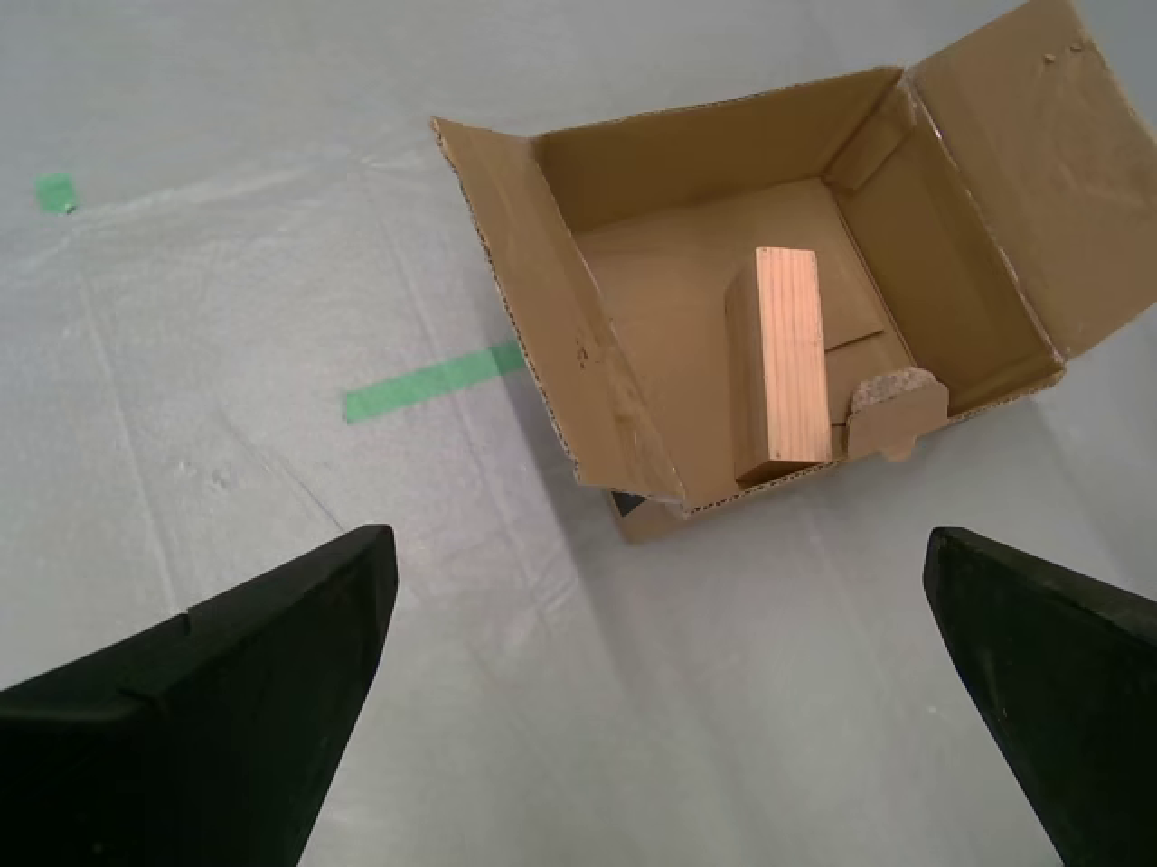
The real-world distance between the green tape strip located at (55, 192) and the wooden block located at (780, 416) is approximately 42.4 cm.
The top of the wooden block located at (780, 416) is 6.9 cm above the tabletop.
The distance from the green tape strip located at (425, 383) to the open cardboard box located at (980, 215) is 31.8 cm.
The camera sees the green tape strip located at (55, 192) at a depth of 40.0 cm.
